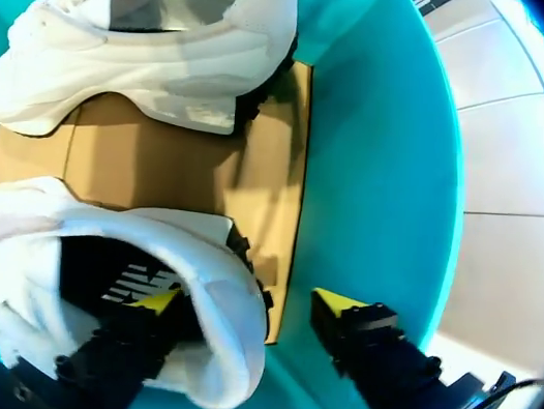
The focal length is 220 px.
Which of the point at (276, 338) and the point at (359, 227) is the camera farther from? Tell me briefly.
The point at (276, 338), it's more distant.
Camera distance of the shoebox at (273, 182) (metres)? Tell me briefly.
Around 0.180 m.
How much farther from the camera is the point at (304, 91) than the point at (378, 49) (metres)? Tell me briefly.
Around 0.087 m deeper.
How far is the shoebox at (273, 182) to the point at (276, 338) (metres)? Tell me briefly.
Around 0.145 m.
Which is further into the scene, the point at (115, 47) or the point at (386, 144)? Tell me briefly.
Probably the point at (386, 144).
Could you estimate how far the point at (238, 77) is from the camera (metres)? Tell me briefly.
I'd estimate 0.107 m.
